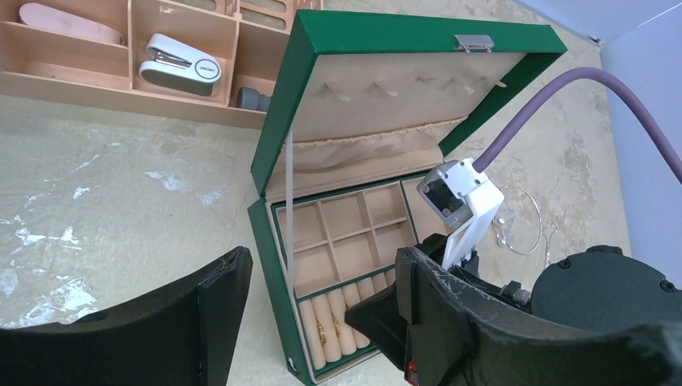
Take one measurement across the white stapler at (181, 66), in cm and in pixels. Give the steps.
Actual size ≈ 4.2 cm
Opposite edges: (175, 89), (188, 45)
Size in the image = √((188 - 175)² + (89 - 45)²) = 46 px
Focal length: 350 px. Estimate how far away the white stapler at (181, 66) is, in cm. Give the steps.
Depth = focal length · actual size / size in the image = 350 · 4.2 / 46 = 32.0 cm
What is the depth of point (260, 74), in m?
0.38
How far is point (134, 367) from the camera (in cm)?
6.5
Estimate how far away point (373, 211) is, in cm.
37.5
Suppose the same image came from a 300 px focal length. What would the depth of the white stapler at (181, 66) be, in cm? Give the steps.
Depth = focal length · actual size / size in the image = 300 · 4.2 / 46 = 27.4 cm
